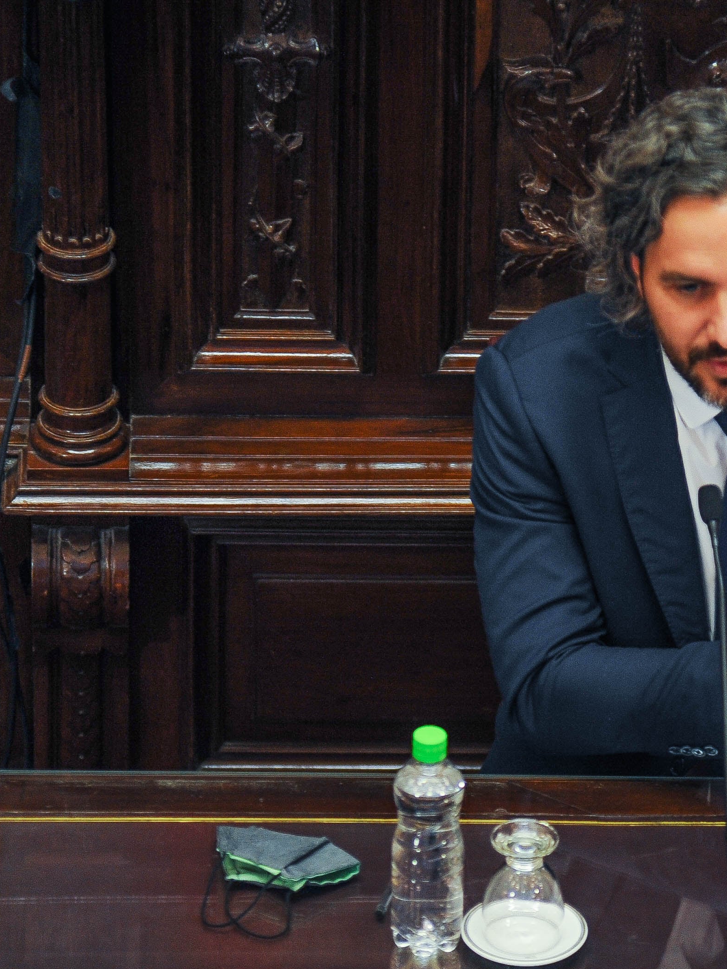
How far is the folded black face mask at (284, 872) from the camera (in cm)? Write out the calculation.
Opposite edges: (208, 876), (353, 876)
True size ~ 14.2 cm
Apparent size = 353 - 208 = 145 px
Focal length ~ 6560 px
Distance = focal length * true size / apparent size = 6560 * 14.2 / 145 = 642.4 cm
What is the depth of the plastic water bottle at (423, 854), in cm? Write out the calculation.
Opposite edges: (429, 724), (426, 955)
True size ~ 22.6 cm
Apparent size = sqrt((429 - 426)**2 + (955 - 724)**2) = 231 px
Distance = focal length * true size / apparent size = 6560 * 22.6 / 231 = 641.8 cm
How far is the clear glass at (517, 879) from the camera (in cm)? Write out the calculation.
Opposite edges: (523, 818), (523, 956)
True size ~ 13.4 cm
Apparent size = 956 - 818 = 138 px
Distance = focal length * true size / apparent size = 6560 * 13.4 / 138 = 637.0 cm
